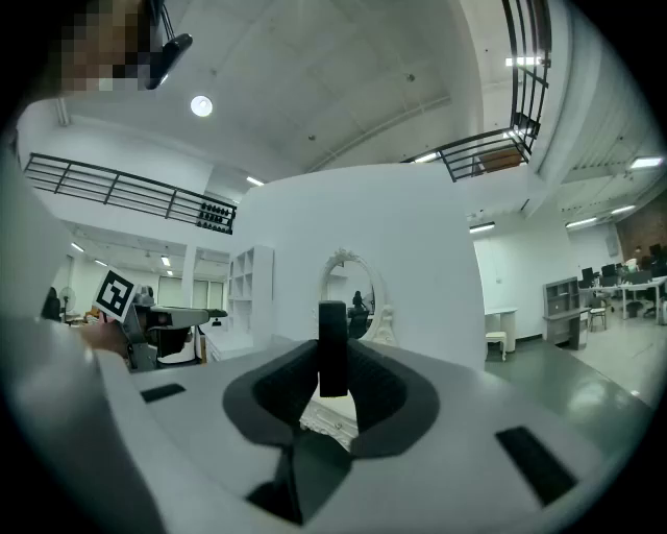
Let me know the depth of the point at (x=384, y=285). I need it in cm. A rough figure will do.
96 centimetres

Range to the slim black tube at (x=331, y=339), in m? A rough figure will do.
0.10 metres

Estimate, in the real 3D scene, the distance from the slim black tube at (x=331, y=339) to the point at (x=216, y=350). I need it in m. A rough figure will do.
1.88 metres

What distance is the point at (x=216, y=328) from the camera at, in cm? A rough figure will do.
219 centimetres

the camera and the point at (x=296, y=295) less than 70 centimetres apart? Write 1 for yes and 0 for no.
0

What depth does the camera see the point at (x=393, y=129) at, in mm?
3566 millimetres

